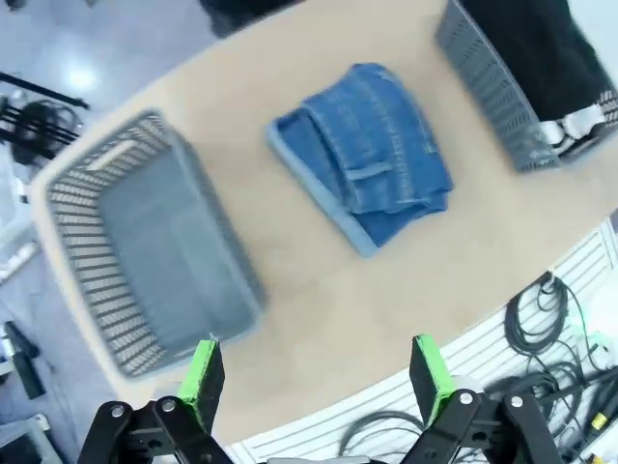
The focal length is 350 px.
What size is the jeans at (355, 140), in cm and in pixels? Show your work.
Real size ~ 21.6 cm
Endpoints: (321, 91), (411, 221)
Size in pixels = sqrt((411 - 321)**2 + (221 - 91)**2) = 158 px
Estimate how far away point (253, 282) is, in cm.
46.7
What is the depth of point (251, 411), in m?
0.510
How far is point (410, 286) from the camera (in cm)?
50.1
